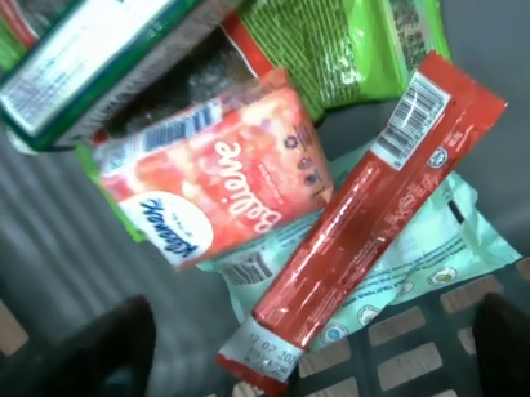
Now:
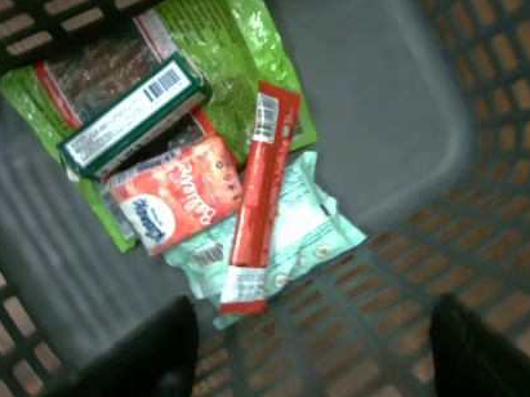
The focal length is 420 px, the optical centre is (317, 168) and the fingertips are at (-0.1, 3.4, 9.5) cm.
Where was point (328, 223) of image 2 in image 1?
[459, 237]
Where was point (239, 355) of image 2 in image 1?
out of view
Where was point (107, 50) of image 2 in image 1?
out of view
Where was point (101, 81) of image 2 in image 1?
out of view
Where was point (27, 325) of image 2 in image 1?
[15, 335]
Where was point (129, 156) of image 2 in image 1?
[114, 113]
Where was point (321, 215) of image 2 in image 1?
[450, 225]
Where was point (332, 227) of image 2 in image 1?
[464, 243]
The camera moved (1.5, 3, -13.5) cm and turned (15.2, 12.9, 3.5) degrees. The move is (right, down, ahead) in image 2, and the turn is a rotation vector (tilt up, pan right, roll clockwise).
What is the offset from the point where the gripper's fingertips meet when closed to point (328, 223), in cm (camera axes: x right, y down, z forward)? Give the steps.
Match in image 1: (459, 237)
Lens distortion: small
With the camera's turn undone = (459, 237) rotated by (-15.2, -12.9, -3.5) degrees = (373, 346)
Disparity in y = 346 − 223 = 123 px
Pixels from centre = 346 − 168 = 178 px
Depth = (focal length × move down − pixels from centre × move ahead) / disparity = (420 × 3 − 178 × (-13.5)) / 123 = (1260 − (-2403)) / 123 = 3663 / 123 = 29.8 cm
Right of the camera = (x − centre x) × depth / focal length = (328 − 317) × 29.8 / 420 = 0.8 cm
Down from the camera = (y − centre y) × depth / focal length = (223 − 168) × 29.8 / 420 = 3.9 cm
Offset = (right, down, depth) − fingertips = (0.8, 3.9, 29.8) − (-0.1, 3.4, 9.5) = (0.9, 0.5, 20.3) cm
Between the fingers? no
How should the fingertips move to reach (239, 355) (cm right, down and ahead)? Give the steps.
Match in image 1: out of view, so can't triangulate
Depth by eye ≈ 25.1 cm
Right of the camera = (x − centre x) × depth / focal length = (239 − 317) × 25.1 / 420 = -4.7 cm
Down from the camera = (y − centre y) × depth / focal length = (355 − 168) × 25.1 / 420 = 11.2 cm
Offset = (right, down, depth) − fingertips = (-4.7, 11.2, 25.1) − (-0.1, 3.4, 9.5) = (-4.6, 7.8, 15.6) cm
Between the fingers? no
